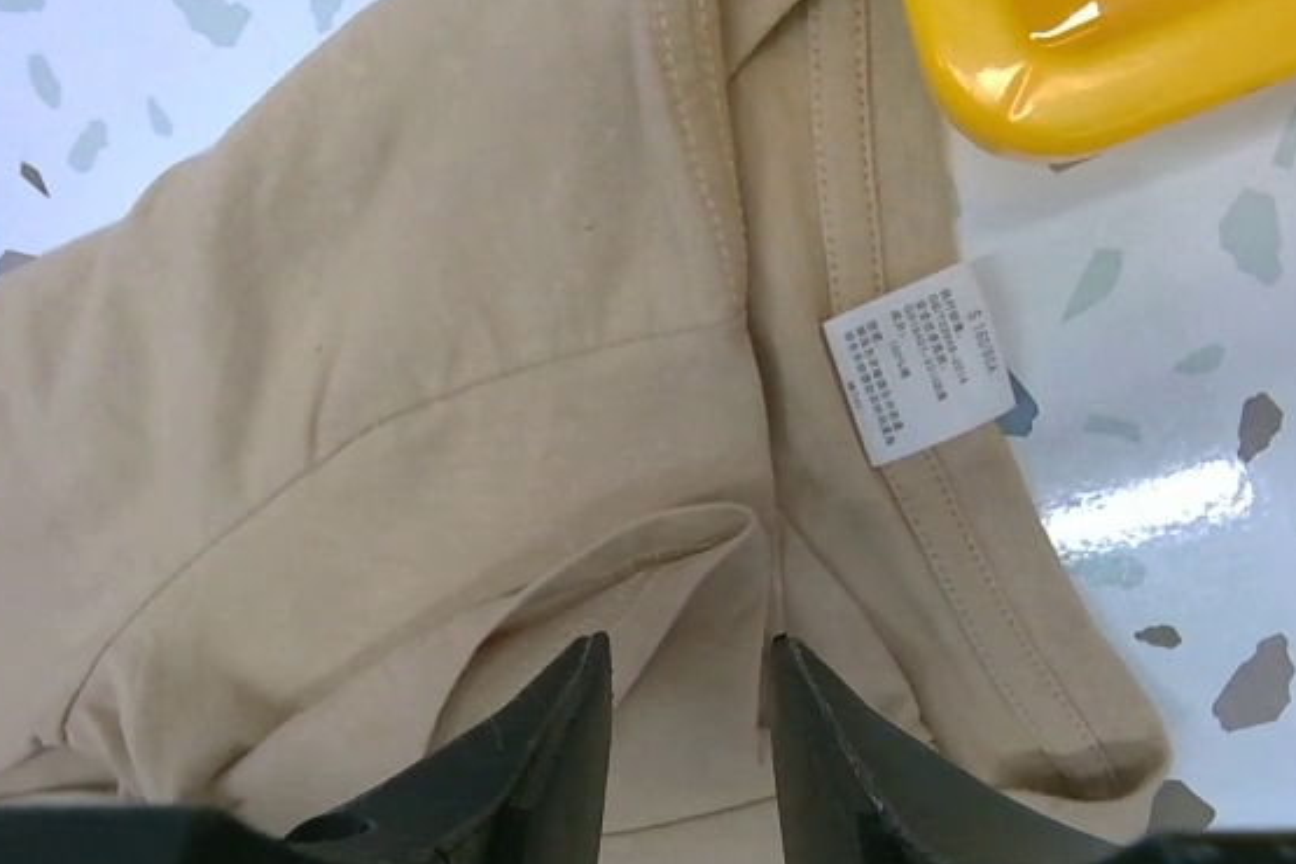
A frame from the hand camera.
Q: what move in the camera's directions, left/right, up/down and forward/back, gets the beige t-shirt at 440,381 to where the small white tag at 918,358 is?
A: Right 9.8 cm, then up 0.1 cm, then back 2.0 cm.
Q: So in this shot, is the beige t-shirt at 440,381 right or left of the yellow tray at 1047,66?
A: Left.
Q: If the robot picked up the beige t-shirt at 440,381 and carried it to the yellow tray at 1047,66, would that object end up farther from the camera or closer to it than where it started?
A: Closer.
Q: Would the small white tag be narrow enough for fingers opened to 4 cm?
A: Yes.
